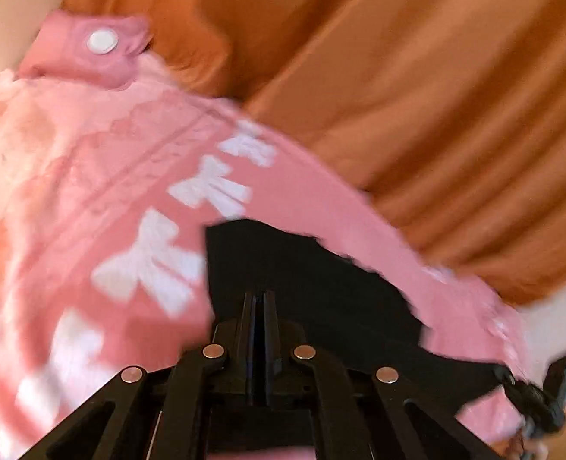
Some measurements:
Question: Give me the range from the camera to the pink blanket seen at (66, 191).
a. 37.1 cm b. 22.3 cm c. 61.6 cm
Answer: b. 22.3 cm

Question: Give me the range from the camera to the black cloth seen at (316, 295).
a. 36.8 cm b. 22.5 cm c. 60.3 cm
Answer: a. 36.8 cm

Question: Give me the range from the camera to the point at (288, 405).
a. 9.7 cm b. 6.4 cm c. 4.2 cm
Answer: b. 6.4 cm

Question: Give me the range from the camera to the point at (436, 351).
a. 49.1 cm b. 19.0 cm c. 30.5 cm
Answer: a. 49.1 cm

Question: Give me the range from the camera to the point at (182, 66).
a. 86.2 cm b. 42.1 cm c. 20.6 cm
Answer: b. 42.1 cm

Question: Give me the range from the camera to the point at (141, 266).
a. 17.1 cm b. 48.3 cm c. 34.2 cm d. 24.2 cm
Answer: d. 24.2 cm

